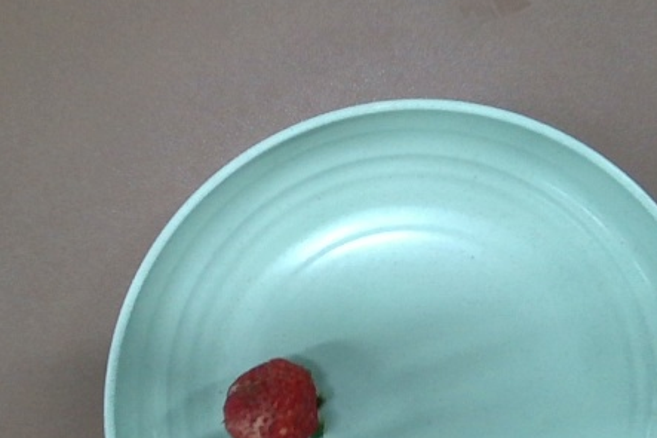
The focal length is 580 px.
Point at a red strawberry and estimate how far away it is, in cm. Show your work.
Pixel: (272, 403)
Opposite edges: (224, 410), (318, 405)
Size in the image = √((318 − 224)² + (410 − 405)²) = 94 px
Physical size ≈ 3.0 cm
Depth = focal length × physical size / size in the image = 580 × 3.0 / 94 = 18.5 cm
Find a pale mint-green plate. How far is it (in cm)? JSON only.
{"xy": [500, 314], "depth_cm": 20.0}
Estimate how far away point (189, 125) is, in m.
0.204
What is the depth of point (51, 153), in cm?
20.5
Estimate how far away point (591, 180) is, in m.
0.181
